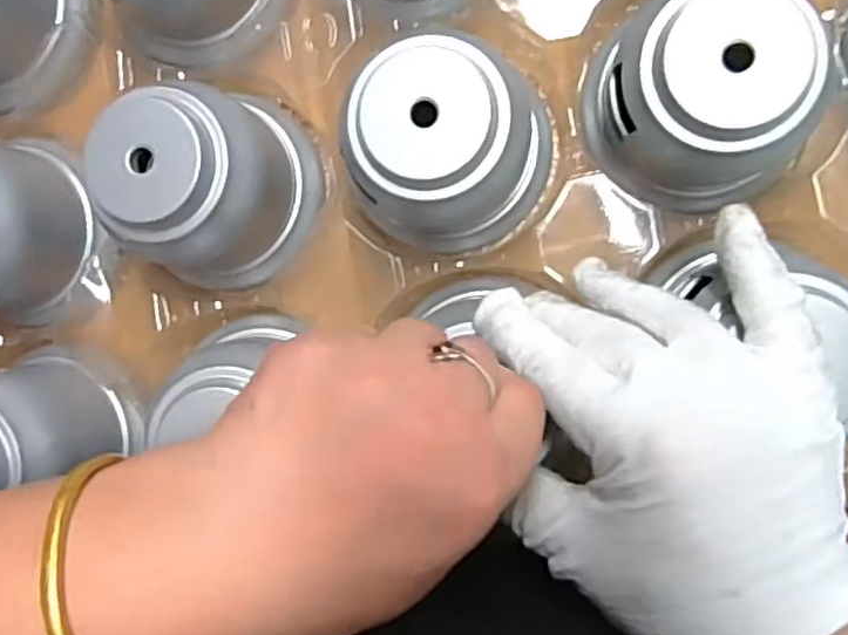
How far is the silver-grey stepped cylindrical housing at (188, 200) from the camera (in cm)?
31.9
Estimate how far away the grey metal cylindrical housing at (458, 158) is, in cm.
30.2
